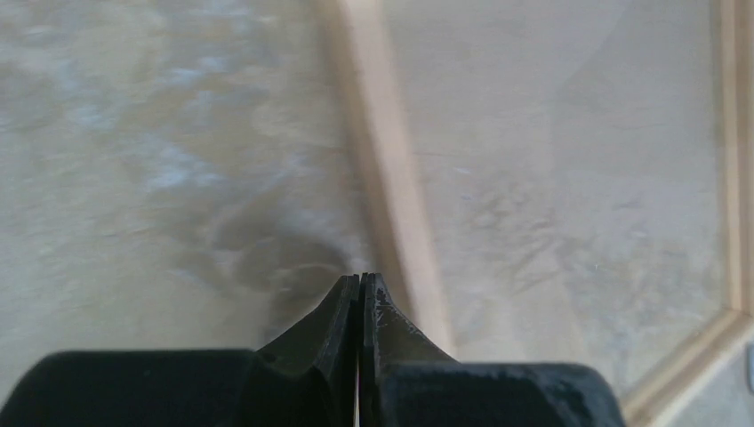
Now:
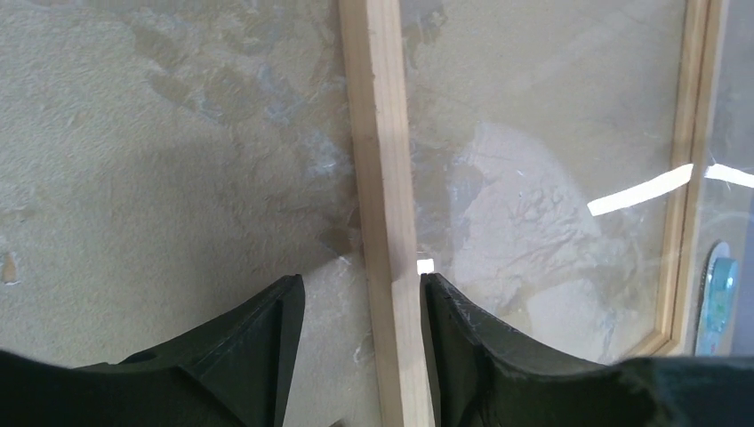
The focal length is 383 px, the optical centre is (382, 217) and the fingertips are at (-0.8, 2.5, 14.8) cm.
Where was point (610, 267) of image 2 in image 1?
[610, 277]
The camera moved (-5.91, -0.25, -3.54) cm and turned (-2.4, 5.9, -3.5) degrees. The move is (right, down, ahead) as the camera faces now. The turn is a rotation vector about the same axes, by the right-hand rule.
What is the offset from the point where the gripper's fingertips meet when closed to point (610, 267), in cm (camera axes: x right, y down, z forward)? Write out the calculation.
Same point in image 1: (610, 277)
Lens distortion: small
Corrected for the turn = (610, 277) rotated by (2.4, -5.9, 3.5) degrees = (555, 270)
Parallax in x = 555 - 610 = -55 px
Pixels from centre = 555 - 382 = 173 px
Depth = (focal length * move right - pixels from centre * move ahead) / parallax = (383 * (-5.91) - 173 * (-3.54)) / (-55) = (-2263.53 - (-612.42)) / (-55) = -1651.11 / (-55) = 30.0 cm
Right of the camera ≈ 18.0 cm
Down from the camera ≈ 4.0 cm
From the fingertips = (right, down, depth) - fingertips = (18.0, 4.0, 30.0) - (-0.8, 2.5, 14.8) = (18.8, 1.5, 15.2) cm
Between the fingers? no
